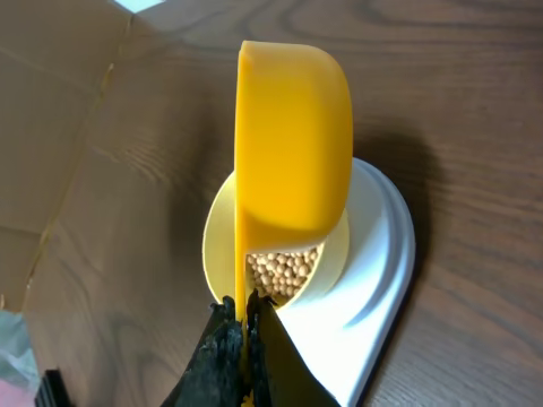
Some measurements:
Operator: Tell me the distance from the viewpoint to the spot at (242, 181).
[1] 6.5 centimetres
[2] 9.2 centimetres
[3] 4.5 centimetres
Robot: [2]
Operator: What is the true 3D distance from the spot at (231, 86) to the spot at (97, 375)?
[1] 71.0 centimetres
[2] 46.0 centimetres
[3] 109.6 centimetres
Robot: [2]
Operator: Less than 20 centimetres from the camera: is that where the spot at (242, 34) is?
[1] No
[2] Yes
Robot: [1]
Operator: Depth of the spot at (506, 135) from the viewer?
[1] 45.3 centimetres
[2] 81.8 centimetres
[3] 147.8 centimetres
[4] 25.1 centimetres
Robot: [4]
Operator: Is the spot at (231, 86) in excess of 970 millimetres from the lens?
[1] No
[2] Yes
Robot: [1]
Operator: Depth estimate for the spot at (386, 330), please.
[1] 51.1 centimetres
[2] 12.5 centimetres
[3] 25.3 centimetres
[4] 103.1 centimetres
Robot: [3]
